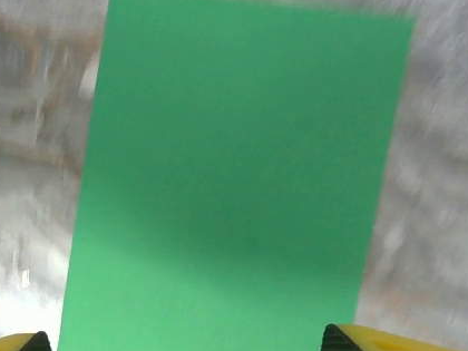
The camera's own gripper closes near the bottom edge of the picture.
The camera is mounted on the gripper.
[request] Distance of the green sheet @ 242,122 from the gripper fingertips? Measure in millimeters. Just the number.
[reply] 76
